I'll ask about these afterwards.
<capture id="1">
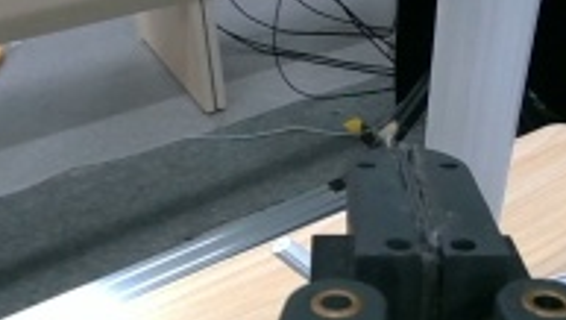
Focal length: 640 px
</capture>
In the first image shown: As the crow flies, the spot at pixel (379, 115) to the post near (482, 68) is 1.65 m.
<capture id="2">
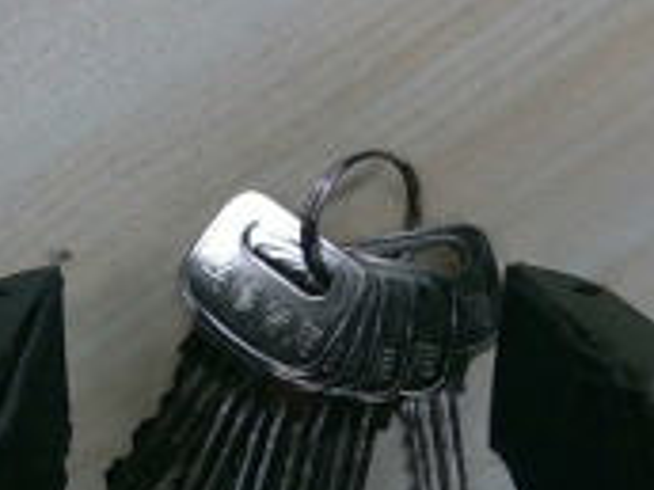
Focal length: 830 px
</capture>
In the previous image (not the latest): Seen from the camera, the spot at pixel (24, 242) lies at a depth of 1.44 m.
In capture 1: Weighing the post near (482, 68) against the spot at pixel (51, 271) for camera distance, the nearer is the post near (482, 68).
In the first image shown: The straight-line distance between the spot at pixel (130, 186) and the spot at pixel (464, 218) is 1.54 m.
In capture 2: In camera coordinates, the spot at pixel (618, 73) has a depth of 0.13 m.
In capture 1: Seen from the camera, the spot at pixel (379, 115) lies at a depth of 1.76 m.
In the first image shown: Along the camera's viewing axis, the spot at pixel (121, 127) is 1.78 m out.
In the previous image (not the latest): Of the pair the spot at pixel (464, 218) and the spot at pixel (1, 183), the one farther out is the spot at pixel (1, 183).
